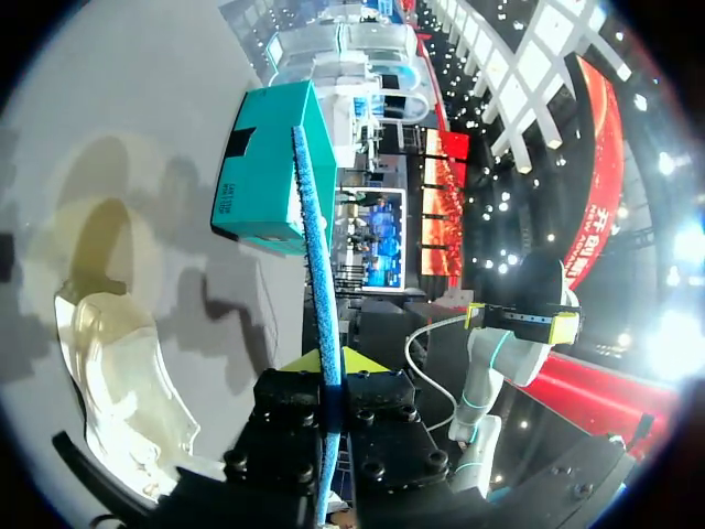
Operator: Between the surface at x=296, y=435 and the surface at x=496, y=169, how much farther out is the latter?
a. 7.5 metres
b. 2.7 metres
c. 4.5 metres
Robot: c. 4.5 metres
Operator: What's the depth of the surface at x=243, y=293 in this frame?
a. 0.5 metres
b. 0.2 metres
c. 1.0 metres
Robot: a. 0.5 metres
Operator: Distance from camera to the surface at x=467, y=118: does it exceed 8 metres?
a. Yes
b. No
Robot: b. No
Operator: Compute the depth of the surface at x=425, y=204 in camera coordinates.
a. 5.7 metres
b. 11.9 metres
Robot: a. 5.7 metres
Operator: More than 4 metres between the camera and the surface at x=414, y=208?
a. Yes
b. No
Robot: a. Yes
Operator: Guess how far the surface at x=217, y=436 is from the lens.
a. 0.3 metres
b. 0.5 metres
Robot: a. 0.3 metres
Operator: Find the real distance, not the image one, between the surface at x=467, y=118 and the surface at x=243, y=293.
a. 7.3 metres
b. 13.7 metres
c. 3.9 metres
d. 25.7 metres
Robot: a. 7.3 metres
